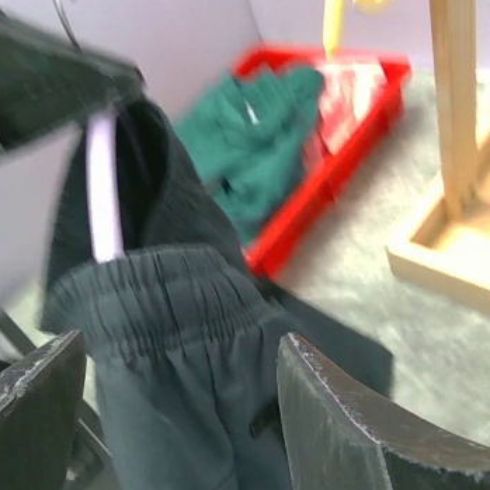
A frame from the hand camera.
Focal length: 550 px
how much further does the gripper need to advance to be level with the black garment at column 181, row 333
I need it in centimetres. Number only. 3
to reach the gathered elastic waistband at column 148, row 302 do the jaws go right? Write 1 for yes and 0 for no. 0
